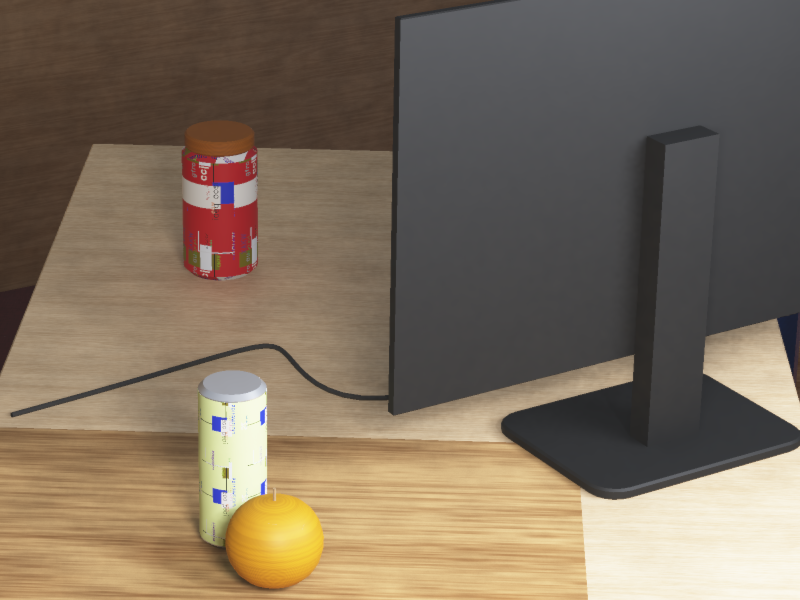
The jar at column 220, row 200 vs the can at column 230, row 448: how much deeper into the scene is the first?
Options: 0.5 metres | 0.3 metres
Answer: 0.5 metres
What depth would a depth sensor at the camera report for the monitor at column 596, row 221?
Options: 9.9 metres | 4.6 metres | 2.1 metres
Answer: 2.1 metres
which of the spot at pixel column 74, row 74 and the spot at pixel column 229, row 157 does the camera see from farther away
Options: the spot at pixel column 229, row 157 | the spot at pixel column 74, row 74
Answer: the spot at pixel column 74, row 74
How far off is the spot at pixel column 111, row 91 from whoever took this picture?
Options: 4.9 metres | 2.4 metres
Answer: 4.9 metres
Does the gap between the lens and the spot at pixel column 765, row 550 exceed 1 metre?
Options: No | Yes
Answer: Yes
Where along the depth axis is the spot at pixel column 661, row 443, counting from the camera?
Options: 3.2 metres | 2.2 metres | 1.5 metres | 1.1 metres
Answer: 2.2 metres
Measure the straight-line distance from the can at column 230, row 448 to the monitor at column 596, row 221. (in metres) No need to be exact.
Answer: 0.4 metres
